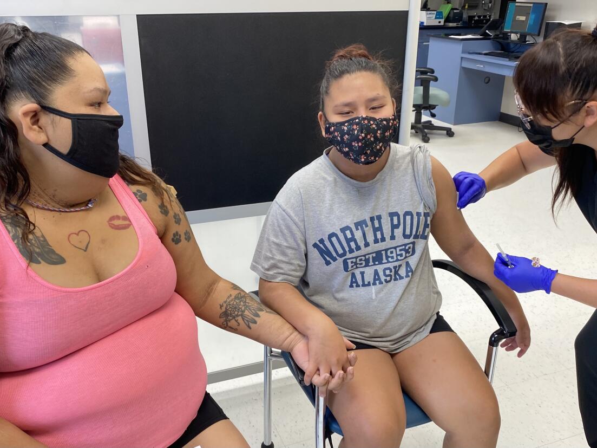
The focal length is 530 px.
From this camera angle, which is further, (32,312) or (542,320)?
(542,320)

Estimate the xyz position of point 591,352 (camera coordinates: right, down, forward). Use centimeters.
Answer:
(86, 38, 154)

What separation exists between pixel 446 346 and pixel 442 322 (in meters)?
0.11

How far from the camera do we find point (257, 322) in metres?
1.28

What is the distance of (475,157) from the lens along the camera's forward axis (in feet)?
15.6

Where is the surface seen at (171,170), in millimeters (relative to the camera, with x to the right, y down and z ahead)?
(-415, -173, 1729)

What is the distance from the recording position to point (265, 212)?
1.90 m

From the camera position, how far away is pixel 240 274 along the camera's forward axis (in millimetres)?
2677

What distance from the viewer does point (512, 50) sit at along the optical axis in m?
5.52

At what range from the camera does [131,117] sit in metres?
1.62

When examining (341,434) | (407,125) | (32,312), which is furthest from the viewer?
(407,125)

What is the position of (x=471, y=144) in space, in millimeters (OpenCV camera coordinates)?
(1702, -784, 5167)

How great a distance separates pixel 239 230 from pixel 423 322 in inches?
69.4

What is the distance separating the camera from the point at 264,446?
1755 millimetres

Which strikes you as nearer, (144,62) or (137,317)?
(137,317)

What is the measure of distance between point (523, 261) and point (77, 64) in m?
1.19

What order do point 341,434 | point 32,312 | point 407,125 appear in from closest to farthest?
point 32,312 < point 341,434 < point 407,125

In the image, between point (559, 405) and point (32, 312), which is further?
point (559, 405)

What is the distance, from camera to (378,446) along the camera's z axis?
1238 millimetres

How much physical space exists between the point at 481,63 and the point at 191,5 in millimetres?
4469

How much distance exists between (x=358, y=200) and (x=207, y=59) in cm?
68

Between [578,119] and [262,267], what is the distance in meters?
0.84

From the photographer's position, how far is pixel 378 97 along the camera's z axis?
1.34 m
